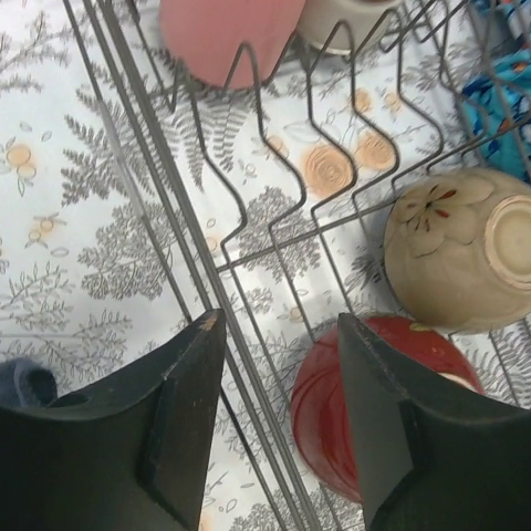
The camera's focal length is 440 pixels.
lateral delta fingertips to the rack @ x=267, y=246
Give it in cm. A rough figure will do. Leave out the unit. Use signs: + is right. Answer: -1
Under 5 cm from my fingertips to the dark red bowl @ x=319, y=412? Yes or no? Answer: No.
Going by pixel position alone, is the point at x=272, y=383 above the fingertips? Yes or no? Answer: No.
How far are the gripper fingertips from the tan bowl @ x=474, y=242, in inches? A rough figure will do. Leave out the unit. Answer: 5
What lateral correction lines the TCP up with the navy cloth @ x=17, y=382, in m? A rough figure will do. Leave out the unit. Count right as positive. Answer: -0.14
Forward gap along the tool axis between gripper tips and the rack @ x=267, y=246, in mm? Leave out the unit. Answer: 113
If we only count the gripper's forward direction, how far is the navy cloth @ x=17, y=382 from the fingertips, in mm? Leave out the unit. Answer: 16
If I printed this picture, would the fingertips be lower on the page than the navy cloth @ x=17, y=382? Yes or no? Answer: No.
